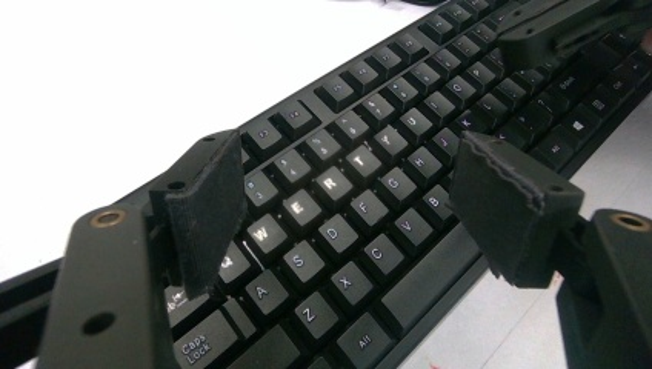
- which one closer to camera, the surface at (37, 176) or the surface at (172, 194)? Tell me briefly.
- The surface at (172, 194) is in front.
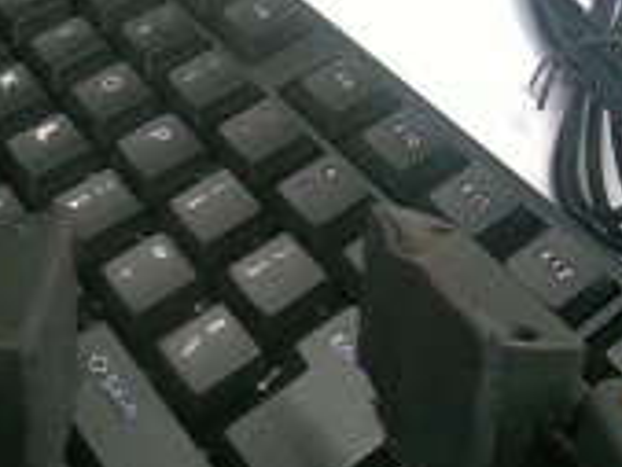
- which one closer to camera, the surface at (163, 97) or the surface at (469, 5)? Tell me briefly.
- The surface at (163, 97) is in front.
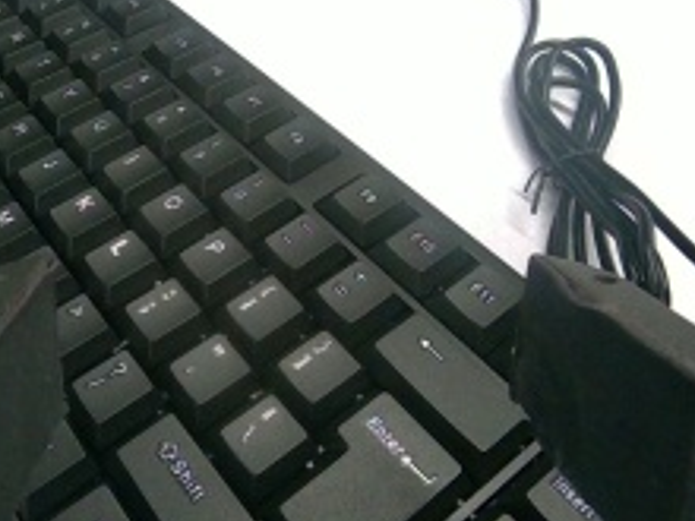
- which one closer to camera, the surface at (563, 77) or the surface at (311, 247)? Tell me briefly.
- The surface at (311, 247) is in front.
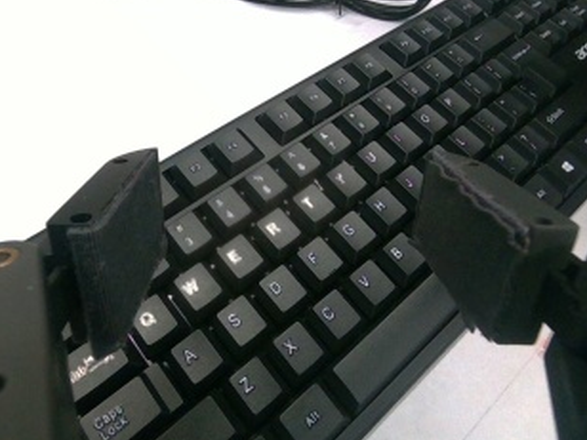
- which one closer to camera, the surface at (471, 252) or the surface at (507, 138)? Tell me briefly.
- The surface at (471, 252) is in front.
